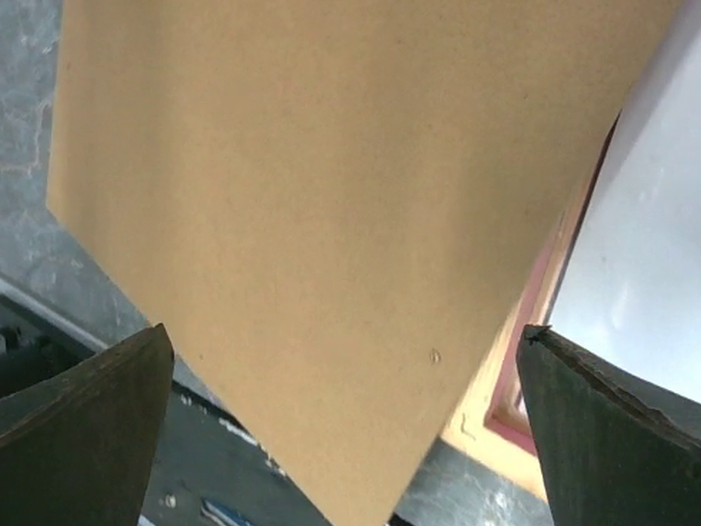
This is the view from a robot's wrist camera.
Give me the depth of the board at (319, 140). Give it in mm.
251 millimetres
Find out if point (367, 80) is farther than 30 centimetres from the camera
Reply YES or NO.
NO
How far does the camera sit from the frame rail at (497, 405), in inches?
8.6 inches
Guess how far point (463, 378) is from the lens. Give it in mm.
231 millimetres
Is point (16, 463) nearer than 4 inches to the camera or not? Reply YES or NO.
YES
